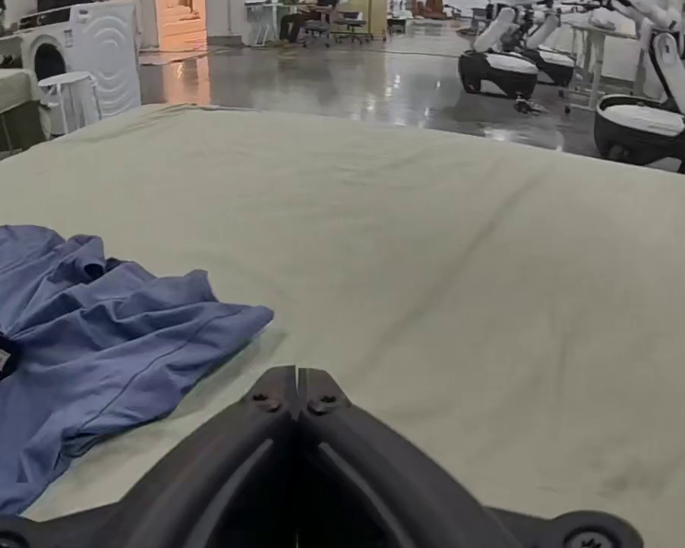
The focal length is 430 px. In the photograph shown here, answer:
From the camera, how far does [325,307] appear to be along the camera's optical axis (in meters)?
0.408

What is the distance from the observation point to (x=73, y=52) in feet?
6.308

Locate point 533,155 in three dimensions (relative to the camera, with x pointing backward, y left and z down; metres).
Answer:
(-0.810, -0.397, -0.227)

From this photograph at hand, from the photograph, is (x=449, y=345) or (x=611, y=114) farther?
(x=611, y=114)

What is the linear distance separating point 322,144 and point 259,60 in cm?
524.2

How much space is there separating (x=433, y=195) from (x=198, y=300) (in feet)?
1.304

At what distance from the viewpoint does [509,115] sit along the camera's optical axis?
9.930 feet

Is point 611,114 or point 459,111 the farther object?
point 459,111

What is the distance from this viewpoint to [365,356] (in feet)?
1.177

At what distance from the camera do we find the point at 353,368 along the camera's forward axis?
346mm

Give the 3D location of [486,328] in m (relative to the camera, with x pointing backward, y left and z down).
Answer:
(-0.389, -0.134, 0.053)

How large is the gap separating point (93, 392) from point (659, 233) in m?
0.729

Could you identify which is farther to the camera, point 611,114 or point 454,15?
point 454,15

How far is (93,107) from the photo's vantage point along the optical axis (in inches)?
82.79

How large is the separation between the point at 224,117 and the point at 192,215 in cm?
53.6

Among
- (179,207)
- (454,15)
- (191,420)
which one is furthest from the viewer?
(454,15)

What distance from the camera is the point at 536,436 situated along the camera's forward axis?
291 mm

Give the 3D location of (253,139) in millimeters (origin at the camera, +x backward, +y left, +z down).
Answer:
(-834, 181, -274)

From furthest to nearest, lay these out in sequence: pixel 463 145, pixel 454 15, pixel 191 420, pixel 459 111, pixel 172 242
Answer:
pixel 454 15
pixel 459 111
pixel 463 145
pixel 172 242
pixel 191 420

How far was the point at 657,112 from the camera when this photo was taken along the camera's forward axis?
1.896 meters

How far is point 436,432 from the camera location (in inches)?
11.71

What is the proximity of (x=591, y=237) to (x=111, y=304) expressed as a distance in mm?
580

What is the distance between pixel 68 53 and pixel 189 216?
2.292 meters
